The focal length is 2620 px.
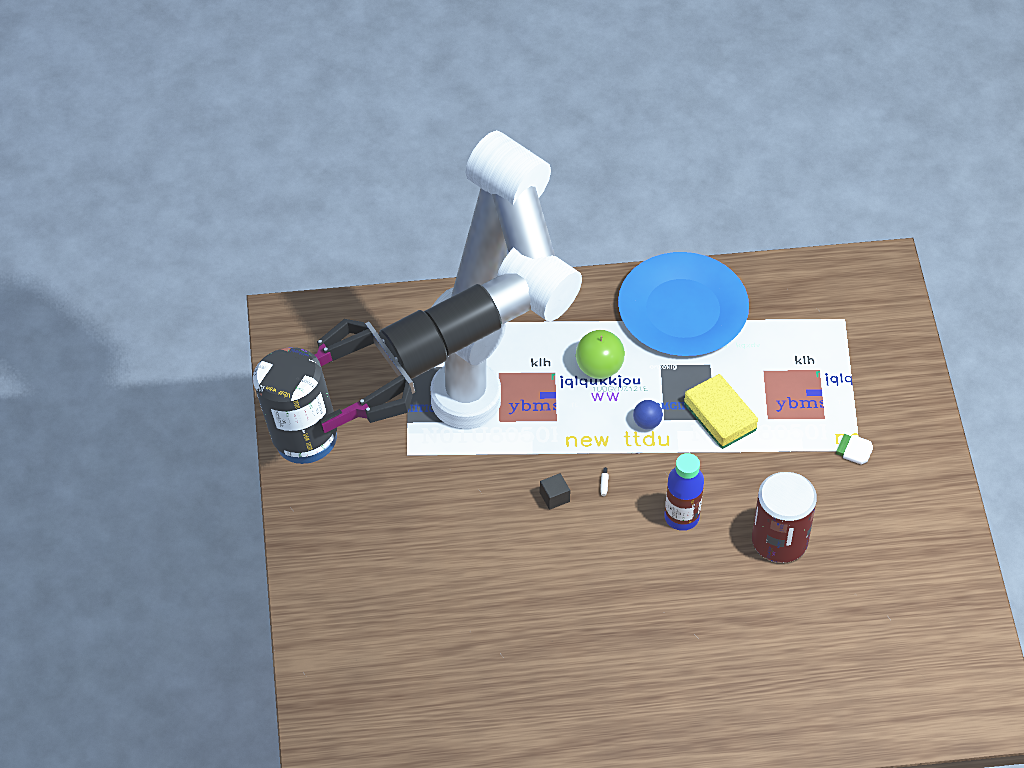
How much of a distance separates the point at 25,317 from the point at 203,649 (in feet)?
2.362

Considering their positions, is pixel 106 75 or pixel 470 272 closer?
pixel 470 272

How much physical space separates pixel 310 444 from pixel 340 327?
0.514 feet

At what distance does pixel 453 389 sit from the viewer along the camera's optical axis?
3.470 m

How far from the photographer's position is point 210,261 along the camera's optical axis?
4.446m

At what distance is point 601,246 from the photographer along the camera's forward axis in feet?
14.671

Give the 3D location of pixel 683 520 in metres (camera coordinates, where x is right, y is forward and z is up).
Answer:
(0.223, 3.396, -0.177)

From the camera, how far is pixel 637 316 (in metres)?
3.604

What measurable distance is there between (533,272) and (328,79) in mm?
1591

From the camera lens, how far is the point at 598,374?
3523 mm

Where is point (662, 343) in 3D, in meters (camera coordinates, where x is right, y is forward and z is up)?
(0.206, 3.575, 0.055)

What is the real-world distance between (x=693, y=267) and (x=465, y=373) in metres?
0.413

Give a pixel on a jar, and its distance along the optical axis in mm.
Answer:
[295, 404], 3083 mm

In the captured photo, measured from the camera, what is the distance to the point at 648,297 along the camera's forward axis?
3.632 meters

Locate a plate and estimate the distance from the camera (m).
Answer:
(683, 303), 3.626 m

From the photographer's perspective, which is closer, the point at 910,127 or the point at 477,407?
the point at 477,407

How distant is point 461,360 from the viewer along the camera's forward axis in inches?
134.23

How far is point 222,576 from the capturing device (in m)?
4.082

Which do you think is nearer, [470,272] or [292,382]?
[292,382]
